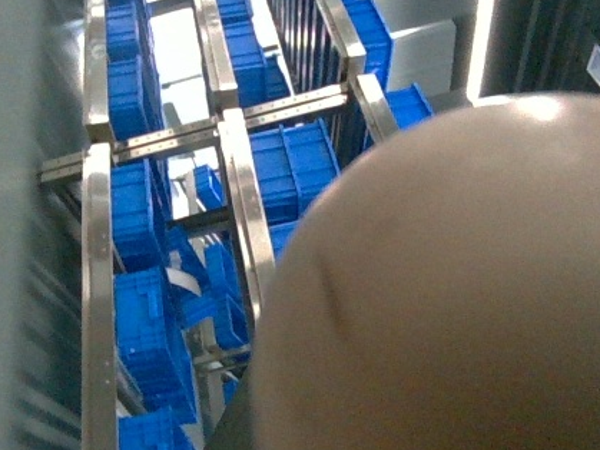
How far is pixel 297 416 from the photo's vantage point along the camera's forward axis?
83 mm

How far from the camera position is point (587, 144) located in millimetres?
78

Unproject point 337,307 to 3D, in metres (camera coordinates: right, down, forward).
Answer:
(0.005, 0.011, 0.080)

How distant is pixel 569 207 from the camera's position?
0.238 feet

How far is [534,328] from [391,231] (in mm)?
22

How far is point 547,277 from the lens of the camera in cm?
6.9

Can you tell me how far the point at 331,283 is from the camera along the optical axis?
0.083 metres

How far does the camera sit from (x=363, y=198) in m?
0.086

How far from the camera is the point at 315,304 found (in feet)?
0.274

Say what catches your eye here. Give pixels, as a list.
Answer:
- shelf [98,280]

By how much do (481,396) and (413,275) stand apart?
0.016 m

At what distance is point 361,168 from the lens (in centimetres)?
9.3

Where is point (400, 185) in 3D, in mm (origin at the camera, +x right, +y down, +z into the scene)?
(14, -6, 83)

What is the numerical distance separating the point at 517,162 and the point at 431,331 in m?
0.026
